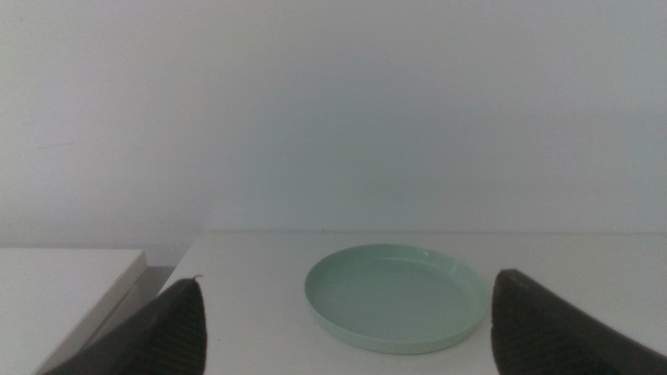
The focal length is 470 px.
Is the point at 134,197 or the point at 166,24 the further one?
the point at 134,197

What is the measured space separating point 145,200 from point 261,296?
0.827 feet

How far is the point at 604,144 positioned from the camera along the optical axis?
61.9 centimetres

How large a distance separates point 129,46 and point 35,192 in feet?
0.821

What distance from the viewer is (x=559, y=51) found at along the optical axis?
58.1 centimetres

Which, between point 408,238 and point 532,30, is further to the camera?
point 408,238

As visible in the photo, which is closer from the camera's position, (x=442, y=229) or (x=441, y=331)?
(x=441, y=331)

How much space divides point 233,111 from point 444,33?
0.281m

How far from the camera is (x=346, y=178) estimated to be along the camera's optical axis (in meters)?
0.639

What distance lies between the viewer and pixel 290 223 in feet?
2.177

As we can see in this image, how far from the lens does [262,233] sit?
0.660m

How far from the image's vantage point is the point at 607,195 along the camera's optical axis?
0.642m

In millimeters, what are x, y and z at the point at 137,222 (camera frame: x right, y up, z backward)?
(-276, -49, -668)

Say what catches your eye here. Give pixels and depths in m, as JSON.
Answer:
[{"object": "green bowl", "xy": [396, 297], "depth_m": 0.501}]

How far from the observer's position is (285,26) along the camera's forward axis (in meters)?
0.577

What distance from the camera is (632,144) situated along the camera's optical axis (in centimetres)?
61.8

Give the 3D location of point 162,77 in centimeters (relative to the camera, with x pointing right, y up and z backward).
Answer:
(-21.6, 13.9, -60.0)

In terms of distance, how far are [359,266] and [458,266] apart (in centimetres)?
11.3
